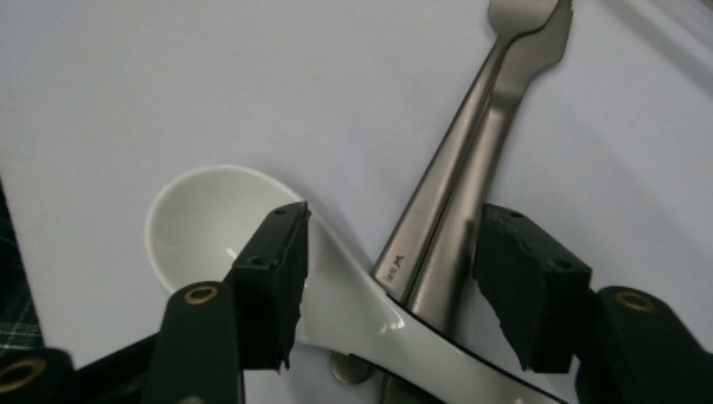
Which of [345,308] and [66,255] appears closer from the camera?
[345,308]

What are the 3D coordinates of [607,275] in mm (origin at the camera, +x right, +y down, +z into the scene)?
(74, 21, 107)

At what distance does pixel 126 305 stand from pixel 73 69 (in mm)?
103

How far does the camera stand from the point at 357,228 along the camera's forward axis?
11.7 centimetres

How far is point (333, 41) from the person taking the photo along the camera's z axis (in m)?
0.14

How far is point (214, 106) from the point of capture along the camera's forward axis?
13.6 cm

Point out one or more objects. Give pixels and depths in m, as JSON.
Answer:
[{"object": "white spoon", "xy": [217, 228], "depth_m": 0.104}]

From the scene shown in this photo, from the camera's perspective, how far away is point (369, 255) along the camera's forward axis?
0.373 ft

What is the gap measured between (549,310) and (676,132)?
0.10 m

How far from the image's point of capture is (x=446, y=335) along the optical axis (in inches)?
4.06

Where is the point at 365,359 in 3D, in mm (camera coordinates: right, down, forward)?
(2, 36, 85)

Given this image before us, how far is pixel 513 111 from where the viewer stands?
0.12m

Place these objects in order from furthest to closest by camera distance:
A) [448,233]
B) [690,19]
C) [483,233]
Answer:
1. [690,19]
2. [448,233]
3. [483,233]

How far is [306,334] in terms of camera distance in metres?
0.09

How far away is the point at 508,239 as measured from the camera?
7.8 centimetres

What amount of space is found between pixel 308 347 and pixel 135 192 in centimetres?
8.3

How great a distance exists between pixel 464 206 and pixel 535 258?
0.161 feet

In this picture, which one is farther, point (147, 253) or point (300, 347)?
point (147, 253)
